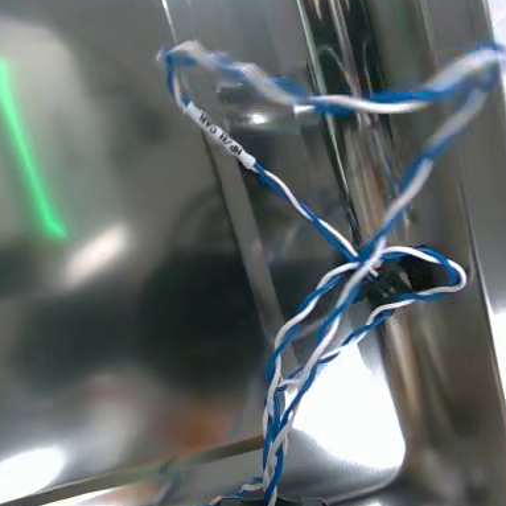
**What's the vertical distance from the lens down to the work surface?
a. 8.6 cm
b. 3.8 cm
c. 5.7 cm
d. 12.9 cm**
d

